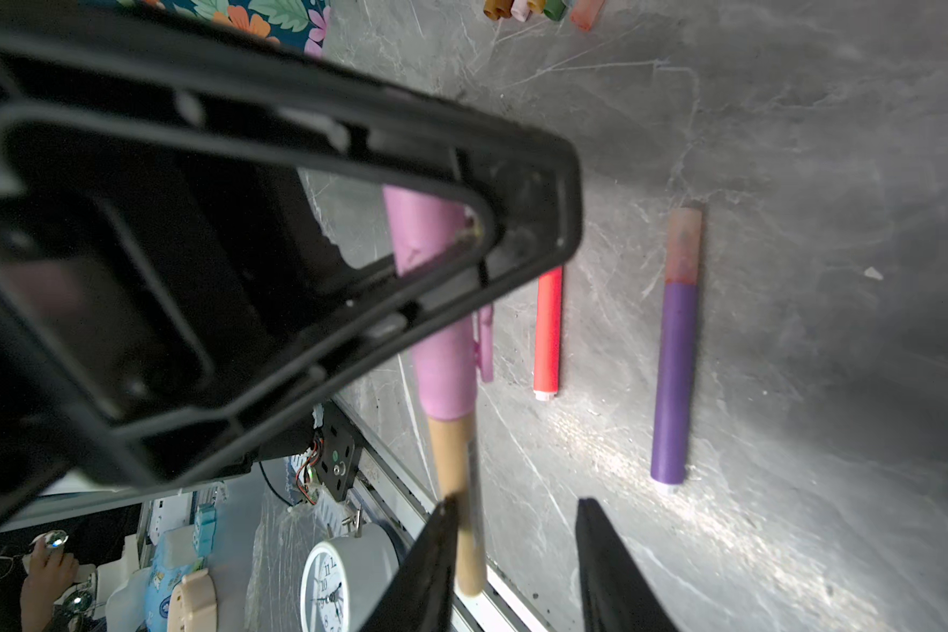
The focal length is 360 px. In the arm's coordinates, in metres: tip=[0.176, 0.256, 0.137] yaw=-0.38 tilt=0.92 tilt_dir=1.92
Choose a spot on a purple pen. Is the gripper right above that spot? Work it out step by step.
Purple pen: pixel (677, 360)
Going straight down, the gripper lands at: (659, 448)
Offset right in the picture ≈ 0.012 m
Offset up in the picture ≈ 0.040 m
Picture right, in the arm's axes = (cos(yaw), sin(yaw)) = (cos(-0.38), sin(-0.38)) = (0.929, -0.371)
Picture up, in the arm's axes = (-sin(yaw), cos(yaw)) = (0.371, 0.929)
Move = offset right * picture right + offset up * picture up = 0.012 * (0.929, -0.371) + 0.040 * (0.371, 0.929) = (0.026, 0.033) m
New position = tip + move = (0.176, 0.256) + (0.026, 0.033) = (0.202, 0.289) m
Length of the move = sqrt(0.026^2 + 0.033^2) = 0.042 m
Lined up (within 0.02 m)? 0.042 >= 0.02, so no
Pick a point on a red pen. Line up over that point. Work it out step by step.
Red pen: pixel (548, 300)
Going straight down, the gripper lands at: (659, 448)
Offset right in the picture ≈ -0.063 m
Offset up in the picture ≈ 0.077 m
Picture right, in the arm's axes = (cos(yaw), sin(yaw)) = (cos(-0.38), sin(-0.38)) = (0.929, -0.371)
Picture up, in the arm's axes = (-sin(yaw), cos(yaw)) = (0.371, 0.929)
Move = offset right * picture right + offset up * picture up = -0.063 * (0.929, -0.371) + 0.077 * (0.371, 0.929) = (-0.030, 0.095) m
New position = tip + move = (0.176, 0.256) + (-0.030, 0.095) = (0.146, 0.351) m
Length of the move = sqrt((-0.030)^2 + 0.095^2) = 0.100 m
Lined up already (within 0.02 m)? 0.100 >= 0.02, so no
